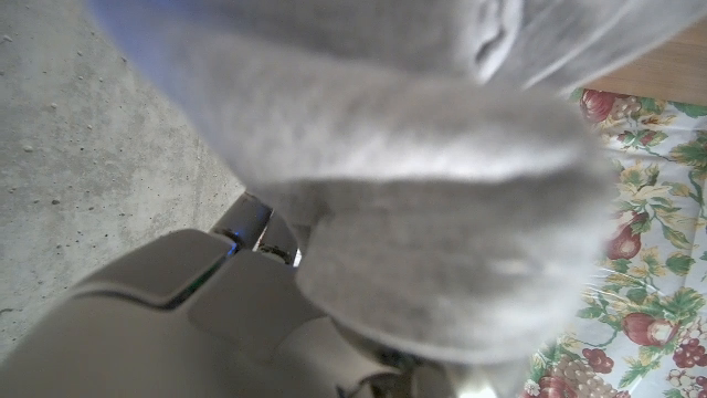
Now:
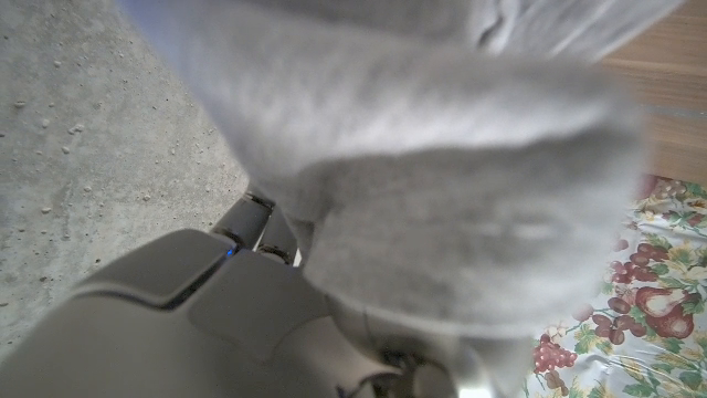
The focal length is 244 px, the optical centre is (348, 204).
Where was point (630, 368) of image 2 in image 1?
[582, 294]
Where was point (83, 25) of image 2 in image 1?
out of view
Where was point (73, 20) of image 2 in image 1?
out of view
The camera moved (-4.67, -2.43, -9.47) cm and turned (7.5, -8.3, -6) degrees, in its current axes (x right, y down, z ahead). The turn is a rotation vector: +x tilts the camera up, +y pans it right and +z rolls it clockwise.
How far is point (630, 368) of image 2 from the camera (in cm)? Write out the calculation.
In image 1: (582, 294)
Lens distortion: small, but non-square pixels can throw off triangulation
Depth by eye ≈ 49.5 cm
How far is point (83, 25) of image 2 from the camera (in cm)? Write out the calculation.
In image 1: out of view, so can't triangulate
Depth by eye ≈ 21.6 cm
